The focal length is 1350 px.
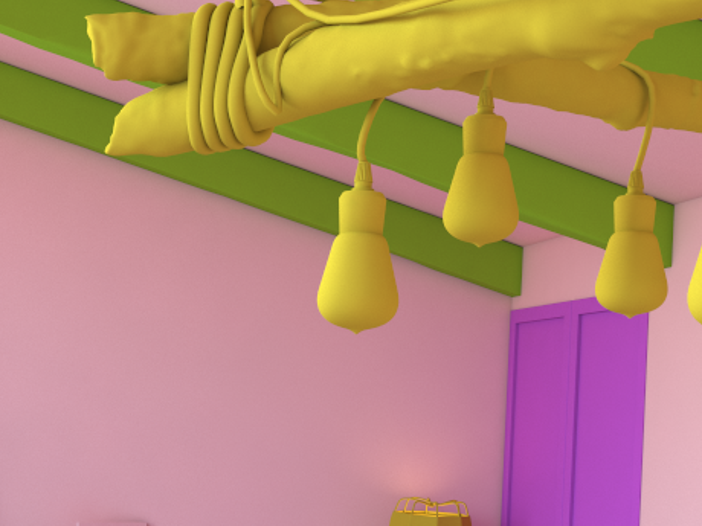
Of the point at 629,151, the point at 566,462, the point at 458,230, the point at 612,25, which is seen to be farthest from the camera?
the point at 566,462

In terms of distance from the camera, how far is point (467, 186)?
72.7 inches

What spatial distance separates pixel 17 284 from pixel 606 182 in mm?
3170

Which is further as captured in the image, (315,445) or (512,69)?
(315,445)

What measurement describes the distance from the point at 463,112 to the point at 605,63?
4.38 m

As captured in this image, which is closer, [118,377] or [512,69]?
[512,69]

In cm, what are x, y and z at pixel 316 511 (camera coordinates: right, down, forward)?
(-19, 141, 759)

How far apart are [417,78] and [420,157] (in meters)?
4.36

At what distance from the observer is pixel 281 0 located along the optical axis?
5144 millimetres

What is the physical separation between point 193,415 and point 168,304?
2.09 feet

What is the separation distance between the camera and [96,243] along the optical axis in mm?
7411

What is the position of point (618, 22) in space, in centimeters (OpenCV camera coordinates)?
(27, -24, 143)

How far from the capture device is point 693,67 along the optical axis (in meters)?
4.27

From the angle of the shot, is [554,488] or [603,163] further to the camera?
[554,488]

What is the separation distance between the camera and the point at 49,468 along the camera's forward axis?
7223 mm

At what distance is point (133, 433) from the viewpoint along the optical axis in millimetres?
7360

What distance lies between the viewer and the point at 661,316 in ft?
20.6

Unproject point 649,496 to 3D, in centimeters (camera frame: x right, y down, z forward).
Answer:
(134, 106, 621)

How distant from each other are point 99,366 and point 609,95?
5668 millimetres

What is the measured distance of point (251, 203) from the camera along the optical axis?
7.58 meters

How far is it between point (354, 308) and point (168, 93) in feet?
1.37

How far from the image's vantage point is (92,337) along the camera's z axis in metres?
7.35

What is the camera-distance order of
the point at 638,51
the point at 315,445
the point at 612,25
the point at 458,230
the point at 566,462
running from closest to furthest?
the point at 612,25 < the point at 458,230 < the point at 638,51 < the point at 566,462 < the point at 315,445
